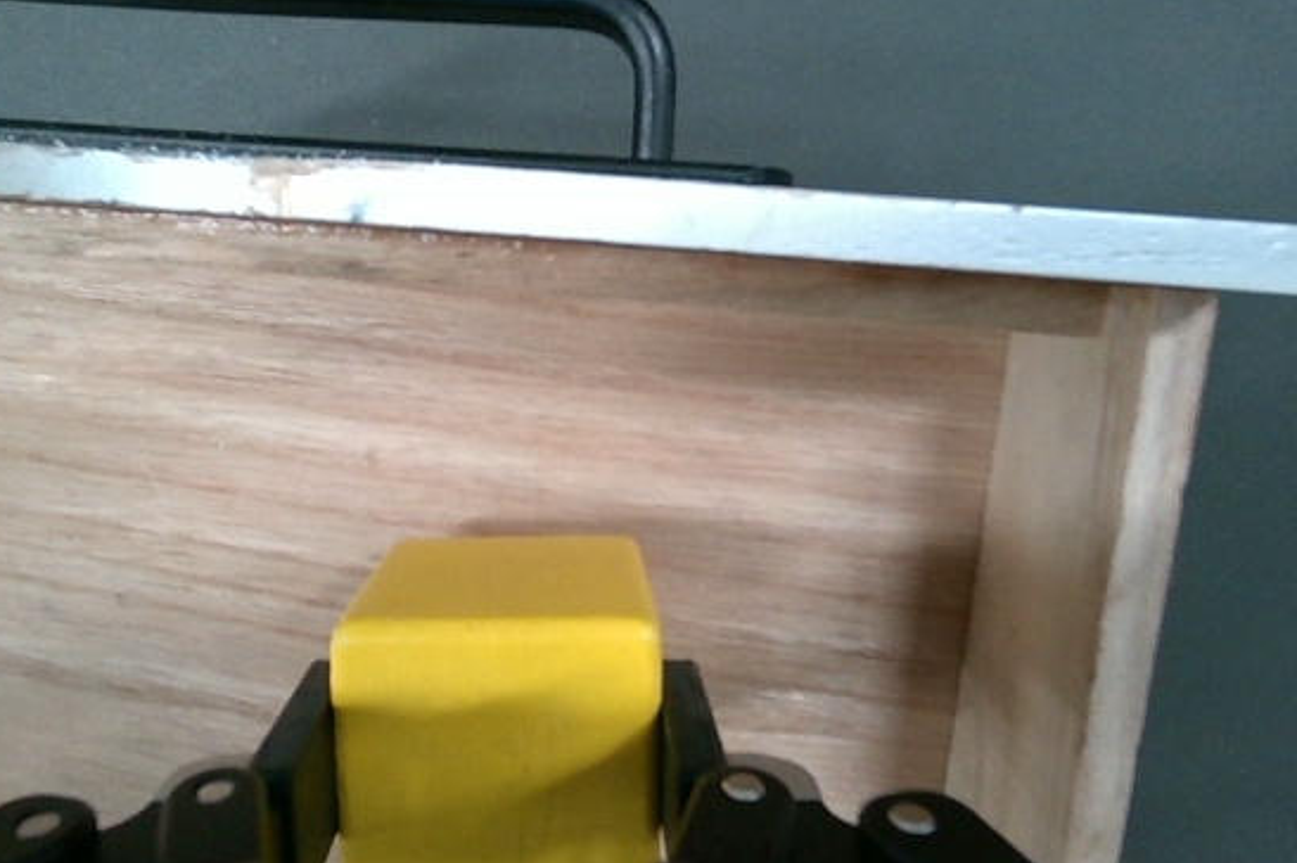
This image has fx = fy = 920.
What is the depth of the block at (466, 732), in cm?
13.8
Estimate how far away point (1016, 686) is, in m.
0.167
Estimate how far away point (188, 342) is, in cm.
19.4
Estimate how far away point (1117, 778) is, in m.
0.142
